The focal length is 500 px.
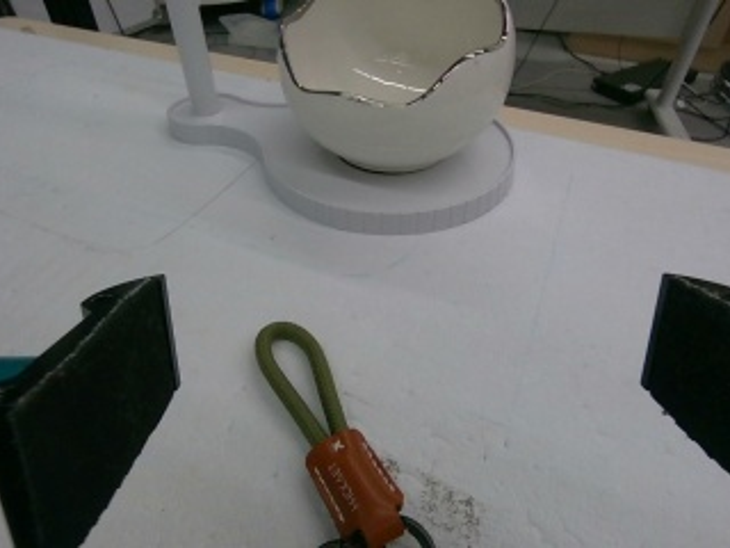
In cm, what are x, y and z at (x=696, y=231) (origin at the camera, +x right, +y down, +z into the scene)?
(19.3, -2.5, 29.0)

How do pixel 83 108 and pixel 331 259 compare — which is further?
pixel 83 108

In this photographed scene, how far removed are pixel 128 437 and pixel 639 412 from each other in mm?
197

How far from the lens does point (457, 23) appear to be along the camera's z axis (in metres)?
0.30

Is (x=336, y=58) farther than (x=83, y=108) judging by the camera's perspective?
No

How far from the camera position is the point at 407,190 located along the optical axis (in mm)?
292

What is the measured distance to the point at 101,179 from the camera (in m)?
0.32

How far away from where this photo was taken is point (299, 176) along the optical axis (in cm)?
30.2

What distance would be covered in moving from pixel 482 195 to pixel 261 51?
2459 millimetres

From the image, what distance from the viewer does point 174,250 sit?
271mm

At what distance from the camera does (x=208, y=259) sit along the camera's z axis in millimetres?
266

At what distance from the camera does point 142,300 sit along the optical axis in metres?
0.08

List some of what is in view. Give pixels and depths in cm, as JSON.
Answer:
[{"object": "orange leather tag", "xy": [357, 482], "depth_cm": 16.3}]

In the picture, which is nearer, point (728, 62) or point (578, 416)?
point (578, 416)

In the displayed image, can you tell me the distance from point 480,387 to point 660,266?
134 mm

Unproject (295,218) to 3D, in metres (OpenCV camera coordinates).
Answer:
(-0.041, -0.033, 0.293)

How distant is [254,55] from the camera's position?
239.6 centimetres

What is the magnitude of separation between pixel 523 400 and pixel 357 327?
79 mm
